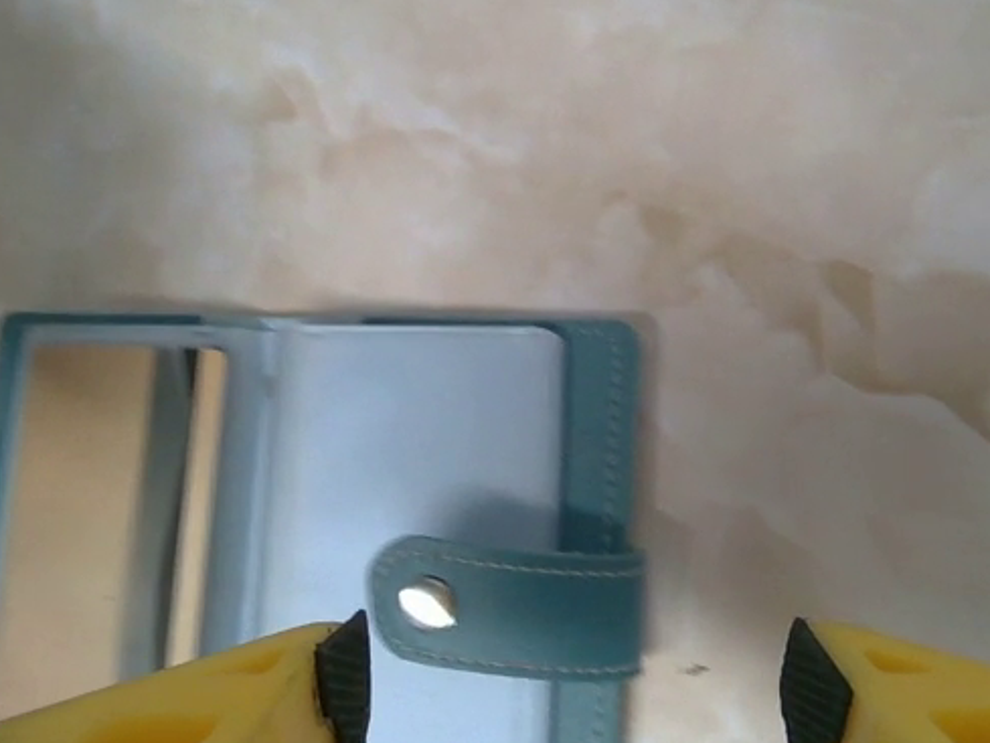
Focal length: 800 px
Find: distance between gripper tips and the teal strap at (539,614). Answer in cm. Round it.
Answer:
4 cm in a straight line.
